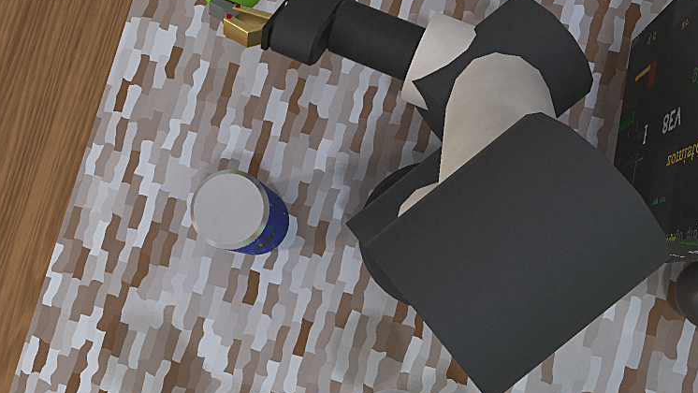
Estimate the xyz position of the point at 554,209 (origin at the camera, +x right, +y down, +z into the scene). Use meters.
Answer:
(0.093, 0.006, 0.329)

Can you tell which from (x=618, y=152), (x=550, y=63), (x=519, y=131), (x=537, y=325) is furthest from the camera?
(x=618, y=152)

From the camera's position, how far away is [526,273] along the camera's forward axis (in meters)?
0.327

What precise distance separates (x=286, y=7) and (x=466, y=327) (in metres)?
0.360

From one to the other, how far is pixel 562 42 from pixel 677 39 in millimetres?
93

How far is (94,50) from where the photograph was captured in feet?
5.499

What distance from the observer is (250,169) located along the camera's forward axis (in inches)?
27.82

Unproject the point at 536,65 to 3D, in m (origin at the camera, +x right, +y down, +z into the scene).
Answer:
(0.143, -0.100, 0.553)

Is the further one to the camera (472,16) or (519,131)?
(472,16)

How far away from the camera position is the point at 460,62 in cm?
56.5

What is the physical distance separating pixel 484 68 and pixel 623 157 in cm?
20.1

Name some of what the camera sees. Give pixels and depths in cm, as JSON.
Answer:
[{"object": "can", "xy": [239, 213], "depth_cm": 57.8}]

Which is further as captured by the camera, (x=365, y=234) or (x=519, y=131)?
(x=365, y=234)

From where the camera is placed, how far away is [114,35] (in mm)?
1677

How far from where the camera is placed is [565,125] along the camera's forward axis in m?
0.345

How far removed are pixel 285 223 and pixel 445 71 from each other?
212 millimetres

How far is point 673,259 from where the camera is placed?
0.628m

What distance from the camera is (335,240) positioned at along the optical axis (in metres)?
0.693
